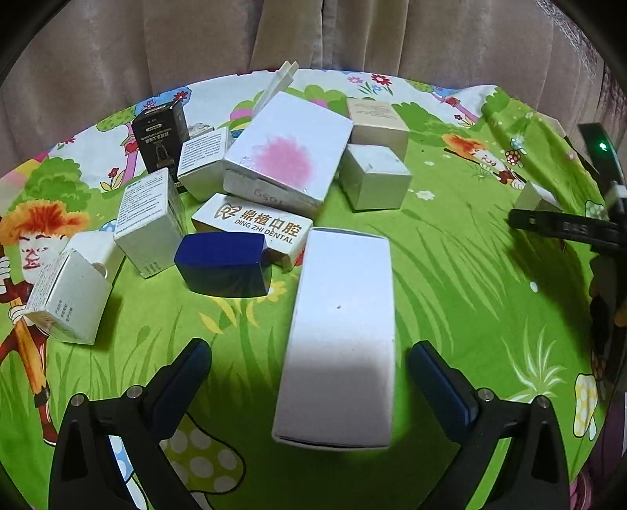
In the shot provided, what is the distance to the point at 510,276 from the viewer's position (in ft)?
0.42

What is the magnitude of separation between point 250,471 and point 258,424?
0.02 m

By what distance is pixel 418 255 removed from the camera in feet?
0.46

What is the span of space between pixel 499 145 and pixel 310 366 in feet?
1.41

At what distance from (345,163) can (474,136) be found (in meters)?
0.29

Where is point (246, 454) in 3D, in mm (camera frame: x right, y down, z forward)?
(-28, 80, 81)

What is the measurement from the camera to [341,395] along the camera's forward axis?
0.08 metres

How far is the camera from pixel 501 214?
16.5 centimetres

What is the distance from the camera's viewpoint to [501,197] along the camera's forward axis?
0.18 metres

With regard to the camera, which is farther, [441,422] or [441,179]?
[441,179]

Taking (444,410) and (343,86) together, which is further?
(343,86)

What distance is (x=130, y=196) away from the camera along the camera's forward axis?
12.0cm

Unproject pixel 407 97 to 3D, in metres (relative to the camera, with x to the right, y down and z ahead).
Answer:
(0.169, -0.299, 0.314)

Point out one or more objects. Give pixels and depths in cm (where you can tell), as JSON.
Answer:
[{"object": "cartoon cloth", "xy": [450, 275], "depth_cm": 13.0}, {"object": "long white box", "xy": [341, 337], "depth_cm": 9.1}, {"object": "curtain", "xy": [314, 36]}, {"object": "dental carton", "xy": [254, 227]}, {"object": "dark blue box", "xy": [223, 263], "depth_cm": 10.8}, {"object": "black box", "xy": [158, 135], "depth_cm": 14.0}]

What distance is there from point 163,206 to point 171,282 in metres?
0.05

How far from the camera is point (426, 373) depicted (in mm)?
87

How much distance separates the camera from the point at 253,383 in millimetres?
100

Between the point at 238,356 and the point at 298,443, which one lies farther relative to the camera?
the point at 238,356
